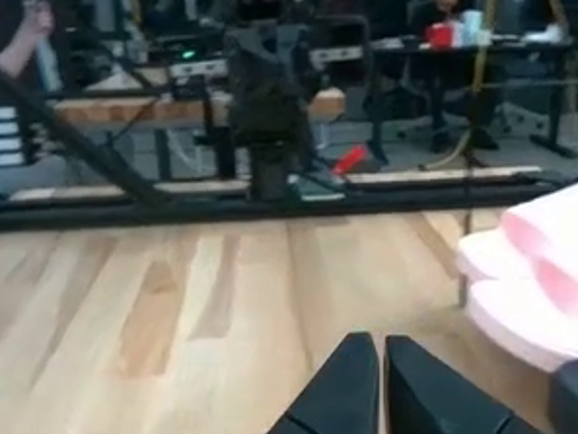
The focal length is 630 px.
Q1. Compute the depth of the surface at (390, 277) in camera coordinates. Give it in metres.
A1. 0.58 metres

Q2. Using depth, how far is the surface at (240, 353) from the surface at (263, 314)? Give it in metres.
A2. 0.06 metres

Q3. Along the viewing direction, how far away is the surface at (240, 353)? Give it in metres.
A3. 0.47 metres

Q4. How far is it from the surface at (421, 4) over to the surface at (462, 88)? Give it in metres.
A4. 0.60 metres

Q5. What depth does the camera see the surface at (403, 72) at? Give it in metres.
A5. 4.07 metres

